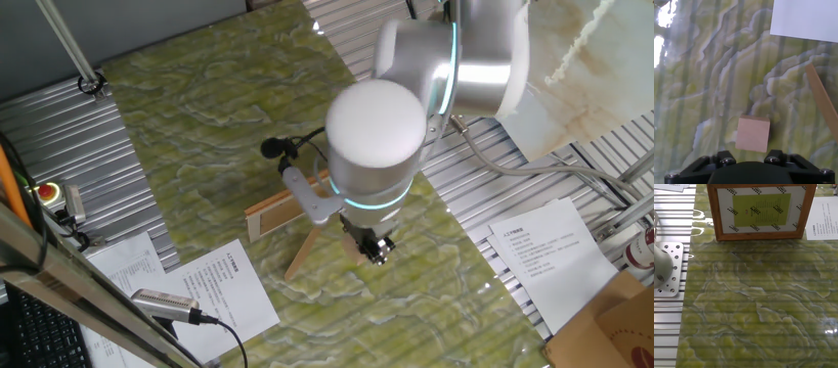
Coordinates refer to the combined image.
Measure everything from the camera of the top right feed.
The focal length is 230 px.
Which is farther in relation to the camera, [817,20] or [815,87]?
[817,20]

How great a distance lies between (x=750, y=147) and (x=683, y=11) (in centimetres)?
25.4

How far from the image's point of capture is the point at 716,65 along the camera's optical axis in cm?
40.1

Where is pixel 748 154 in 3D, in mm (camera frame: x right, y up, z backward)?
(4, -108, -403)

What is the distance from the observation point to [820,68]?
39.2 cm

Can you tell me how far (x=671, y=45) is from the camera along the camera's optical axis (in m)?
0.403

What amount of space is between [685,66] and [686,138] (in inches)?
4.95

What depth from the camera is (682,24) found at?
0.401m

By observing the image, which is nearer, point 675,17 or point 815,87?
point 815,87

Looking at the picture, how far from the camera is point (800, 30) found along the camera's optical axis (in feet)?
1.285

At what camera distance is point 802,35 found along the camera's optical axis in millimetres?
392

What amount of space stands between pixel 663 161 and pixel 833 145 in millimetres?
296

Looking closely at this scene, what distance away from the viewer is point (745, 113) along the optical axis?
0.401 metres

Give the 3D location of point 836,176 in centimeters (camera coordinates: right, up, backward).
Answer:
(15.7, -14.5, -39.6)

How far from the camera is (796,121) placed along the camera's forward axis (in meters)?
0.397

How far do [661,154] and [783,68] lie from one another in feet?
0.849
